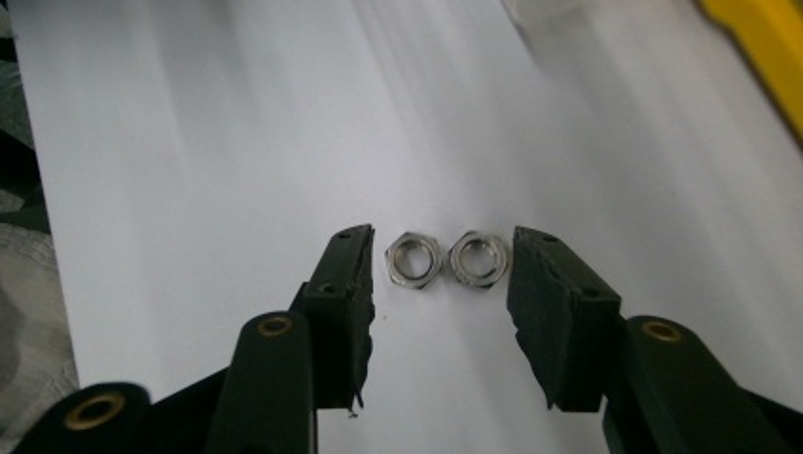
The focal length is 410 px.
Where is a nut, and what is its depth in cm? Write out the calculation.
Position in the image: (411, 241)
Endpoints: (393, 281), (434, 239)
Apparent size = √((434 - 393)² + (281 - 239)²) = 59 px
Real size ≈ 2.3 cm
Depth = focal length × real size / apparent size = 410 × 2.3 / 59 = 16.0 cm
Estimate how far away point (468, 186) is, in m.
0.176
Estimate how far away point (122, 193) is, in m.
0.195
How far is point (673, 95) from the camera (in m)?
0.174
